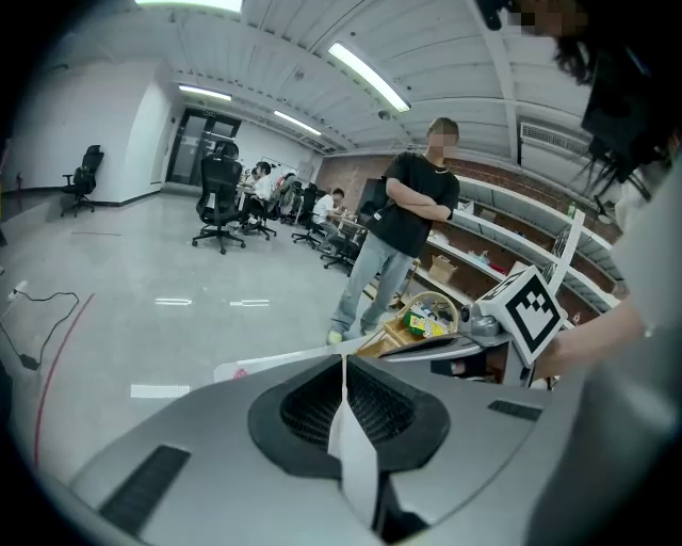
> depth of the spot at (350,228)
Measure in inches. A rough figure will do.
Somewhere near 121 in.
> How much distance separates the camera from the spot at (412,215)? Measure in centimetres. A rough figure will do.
81 cm from the camera.
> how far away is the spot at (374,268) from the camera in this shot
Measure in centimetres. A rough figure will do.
Close to 101 cm.
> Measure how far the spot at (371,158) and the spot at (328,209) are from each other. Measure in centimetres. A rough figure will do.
roughly 199 cm
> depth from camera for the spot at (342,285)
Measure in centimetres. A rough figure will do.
I'd say 212 cm.
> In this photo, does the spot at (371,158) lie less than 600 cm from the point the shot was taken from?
yes
